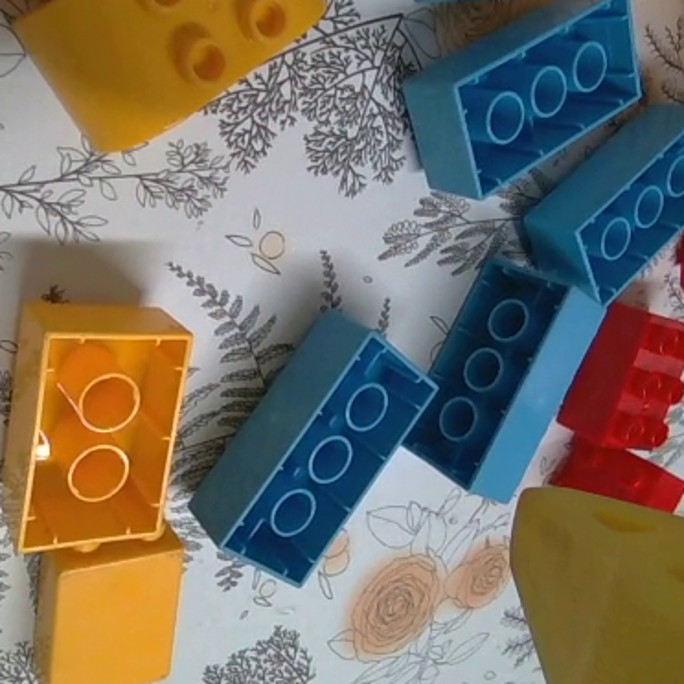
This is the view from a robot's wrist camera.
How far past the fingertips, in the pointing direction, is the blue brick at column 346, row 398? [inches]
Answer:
3.0 inches
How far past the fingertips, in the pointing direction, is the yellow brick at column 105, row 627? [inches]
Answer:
1.7 inches
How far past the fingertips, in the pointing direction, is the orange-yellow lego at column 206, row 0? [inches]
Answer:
3.0 inches
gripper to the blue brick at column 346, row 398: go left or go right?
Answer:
right
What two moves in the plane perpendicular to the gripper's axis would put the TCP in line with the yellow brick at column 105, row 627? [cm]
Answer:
3.3 centimeters left and 8.0 centimeters down
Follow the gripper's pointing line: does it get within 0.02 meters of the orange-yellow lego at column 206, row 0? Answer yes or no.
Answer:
no
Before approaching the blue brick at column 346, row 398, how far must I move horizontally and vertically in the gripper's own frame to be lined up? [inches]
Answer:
1.0 inches right and 1.5 inches down
